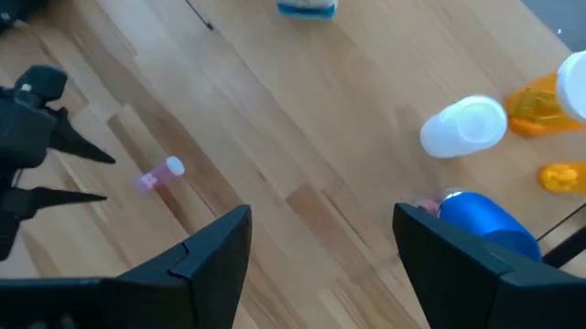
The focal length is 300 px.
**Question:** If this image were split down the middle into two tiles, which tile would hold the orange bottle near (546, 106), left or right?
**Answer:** right

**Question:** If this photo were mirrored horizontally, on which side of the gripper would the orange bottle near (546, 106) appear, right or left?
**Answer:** left

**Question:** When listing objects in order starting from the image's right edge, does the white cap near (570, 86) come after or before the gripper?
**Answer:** before

